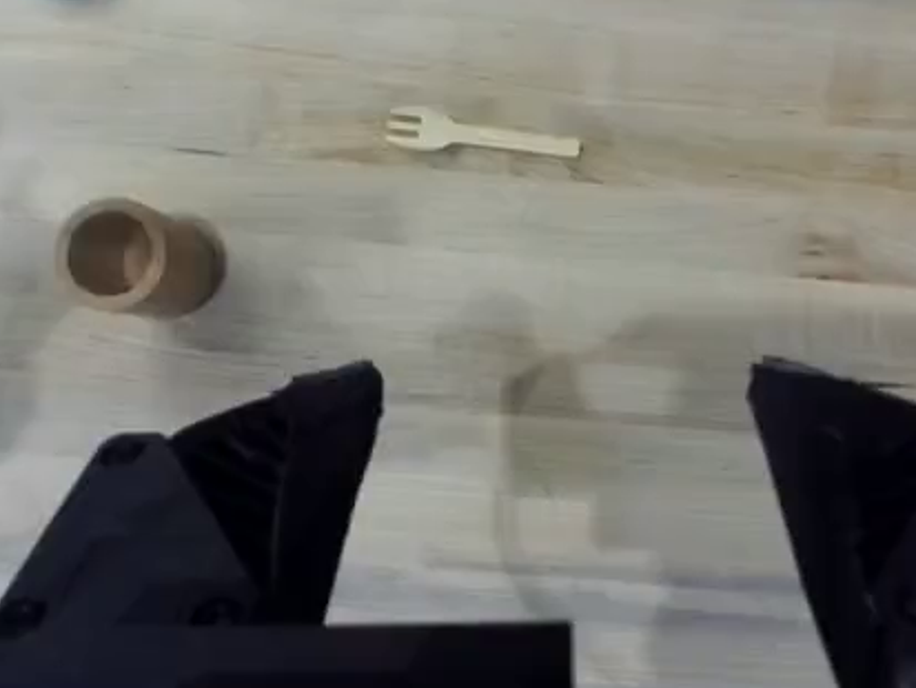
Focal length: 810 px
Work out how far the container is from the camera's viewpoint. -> I'd say 44.4 centimeters.
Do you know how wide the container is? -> That'd be about 5.5 centimeters.
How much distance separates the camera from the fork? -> Around 47.1 centimeters.
